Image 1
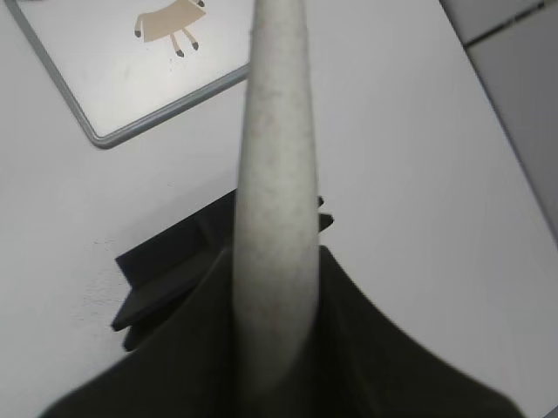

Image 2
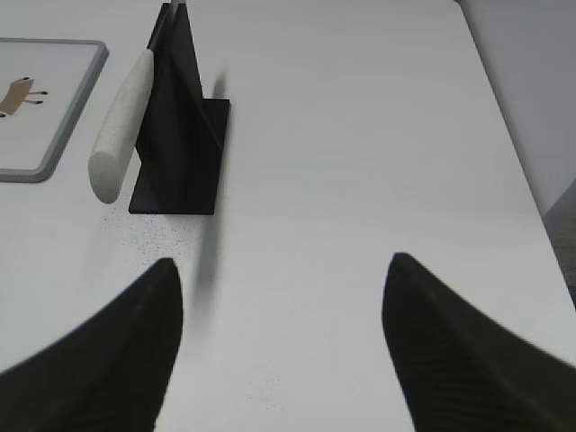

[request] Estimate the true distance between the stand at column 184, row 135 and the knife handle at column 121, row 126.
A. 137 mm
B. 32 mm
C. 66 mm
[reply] A
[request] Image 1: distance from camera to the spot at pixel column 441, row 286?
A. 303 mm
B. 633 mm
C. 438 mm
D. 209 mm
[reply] C
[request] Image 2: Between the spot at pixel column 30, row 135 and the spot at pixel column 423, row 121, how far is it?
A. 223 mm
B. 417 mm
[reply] B
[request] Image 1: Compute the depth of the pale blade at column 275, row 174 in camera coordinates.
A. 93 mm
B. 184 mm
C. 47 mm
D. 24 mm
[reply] A
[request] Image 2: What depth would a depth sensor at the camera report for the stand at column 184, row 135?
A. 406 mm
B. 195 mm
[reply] A
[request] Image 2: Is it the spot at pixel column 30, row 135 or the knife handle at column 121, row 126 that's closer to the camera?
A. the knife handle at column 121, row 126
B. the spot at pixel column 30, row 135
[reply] A
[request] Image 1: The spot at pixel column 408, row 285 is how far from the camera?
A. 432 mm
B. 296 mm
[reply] A
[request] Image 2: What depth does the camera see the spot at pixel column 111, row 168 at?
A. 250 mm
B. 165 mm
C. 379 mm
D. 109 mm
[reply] A
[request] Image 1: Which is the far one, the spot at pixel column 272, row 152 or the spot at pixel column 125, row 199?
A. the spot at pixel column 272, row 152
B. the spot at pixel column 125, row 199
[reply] B
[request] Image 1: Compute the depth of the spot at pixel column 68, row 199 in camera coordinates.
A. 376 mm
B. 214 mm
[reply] A
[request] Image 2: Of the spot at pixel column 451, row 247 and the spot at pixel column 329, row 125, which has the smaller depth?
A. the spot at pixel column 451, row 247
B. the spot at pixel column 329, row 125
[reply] A
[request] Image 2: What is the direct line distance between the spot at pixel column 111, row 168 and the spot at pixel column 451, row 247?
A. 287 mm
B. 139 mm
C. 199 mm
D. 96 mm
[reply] A
